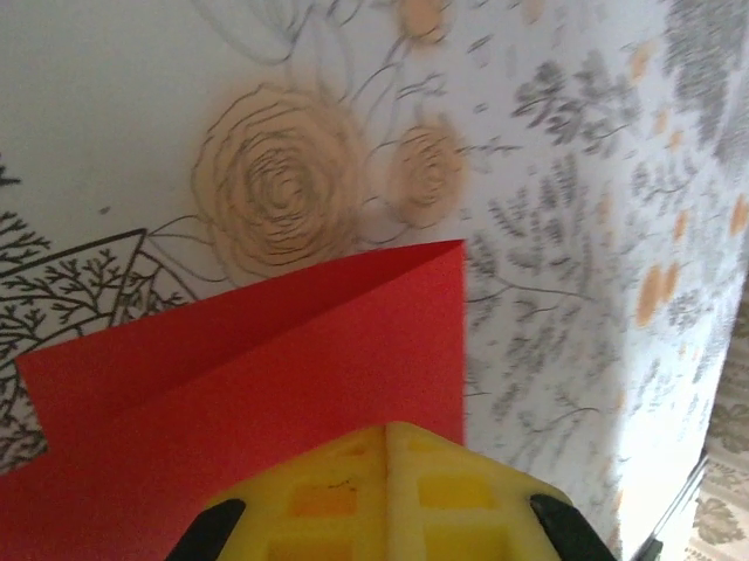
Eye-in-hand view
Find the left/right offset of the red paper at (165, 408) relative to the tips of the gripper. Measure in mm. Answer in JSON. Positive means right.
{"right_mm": -35}

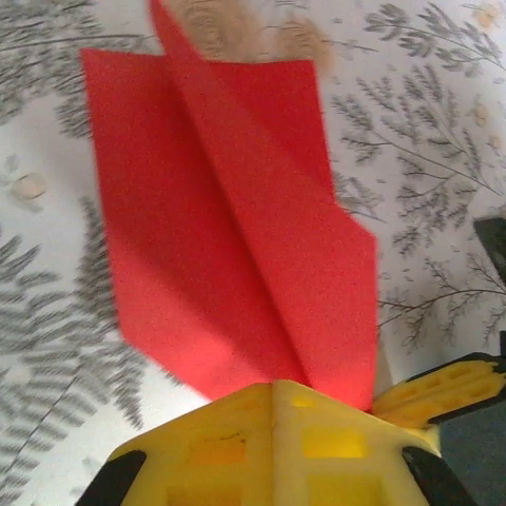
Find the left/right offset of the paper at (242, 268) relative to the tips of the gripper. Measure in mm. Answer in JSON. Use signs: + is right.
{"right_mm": -11}

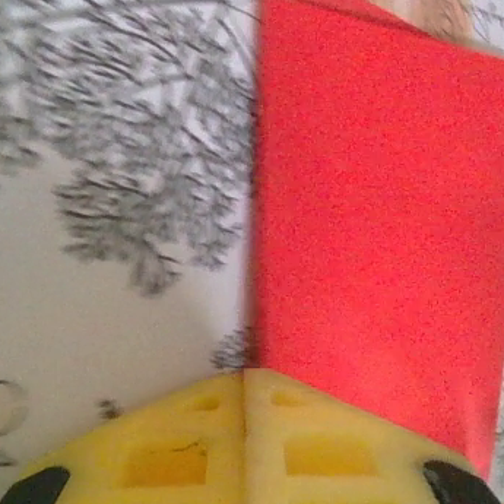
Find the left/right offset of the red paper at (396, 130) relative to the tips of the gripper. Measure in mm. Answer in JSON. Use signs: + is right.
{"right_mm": 33}

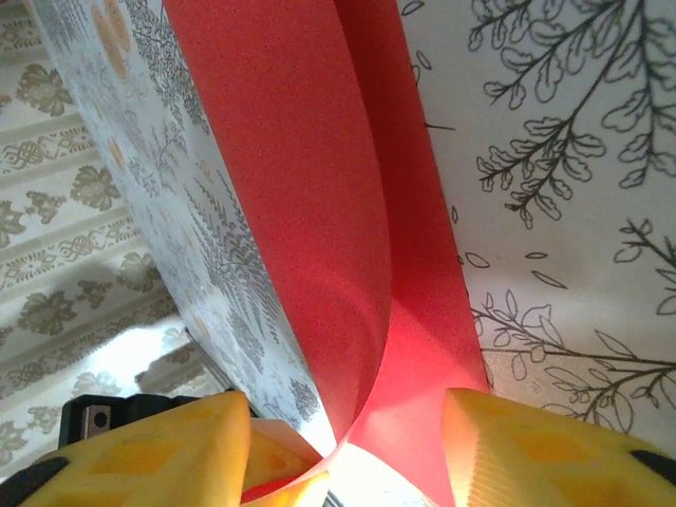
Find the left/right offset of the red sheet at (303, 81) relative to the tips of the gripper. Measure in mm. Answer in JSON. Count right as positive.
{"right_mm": -10}

